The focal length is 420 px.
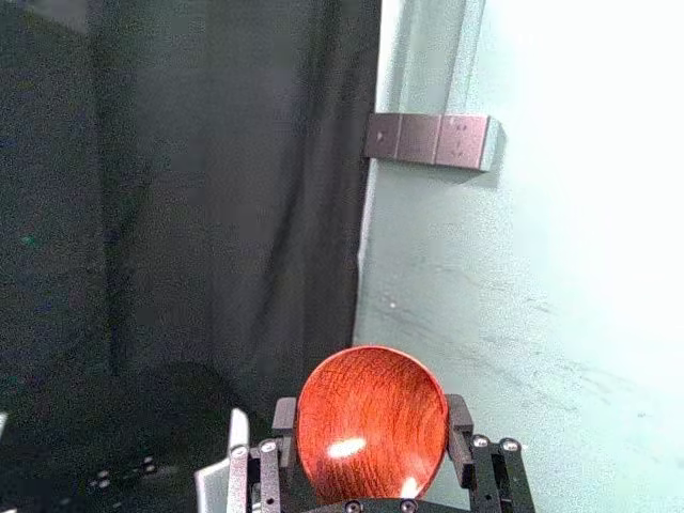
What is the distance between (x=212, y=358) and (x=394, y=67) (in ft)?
2.323

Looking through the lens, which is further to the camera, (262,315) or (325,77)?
(262,315)

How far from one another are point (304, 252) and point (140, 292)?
12.77 inches

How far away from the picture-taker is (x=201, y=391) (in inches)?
31.41

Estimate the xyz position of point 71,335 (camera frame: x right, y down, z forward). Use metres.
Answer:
(-0.469, 0.135, 0.725)

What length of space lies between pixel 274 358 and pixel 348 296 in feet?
0.736

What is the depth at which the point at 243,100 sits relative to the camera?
754 mm

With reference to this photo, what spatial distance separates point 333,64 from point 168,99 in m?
0.317

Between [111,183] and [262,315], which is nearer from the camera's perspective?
[111,183]

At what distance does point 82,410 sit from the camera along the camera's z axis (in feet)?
2.289

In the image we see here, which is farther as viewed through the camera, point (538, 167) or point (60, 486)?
point (538, 167)

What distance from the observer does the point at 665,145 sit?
1.795 ft

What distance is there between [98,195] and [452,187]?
604mm

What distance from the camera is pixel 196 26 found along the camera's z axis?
68.5 centimetres

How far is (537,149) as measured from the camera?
2.175ft

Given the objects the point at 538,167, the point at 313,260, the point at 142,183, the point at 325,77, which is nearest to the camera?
the point at 538,167

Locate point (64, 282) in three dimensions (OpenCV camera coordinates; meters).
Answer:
(-0.457, 0.042, 0.690)

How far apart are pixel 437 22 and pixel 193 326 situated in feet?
2.456

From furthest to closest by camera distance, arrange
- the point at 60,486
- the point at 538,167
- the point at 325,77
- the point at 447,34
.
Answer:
the point at 325,77 > the point at 447,34 > the point at 538,167 > the point at 60,486

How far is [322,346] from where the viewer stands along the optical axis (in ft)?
3.115

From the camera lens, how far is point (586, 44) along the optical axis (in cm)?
60.4

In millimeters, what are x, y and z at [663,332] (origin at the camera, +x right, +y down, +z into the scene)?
(431, 101, 559)

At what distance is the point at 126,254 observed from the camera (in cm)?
73.2
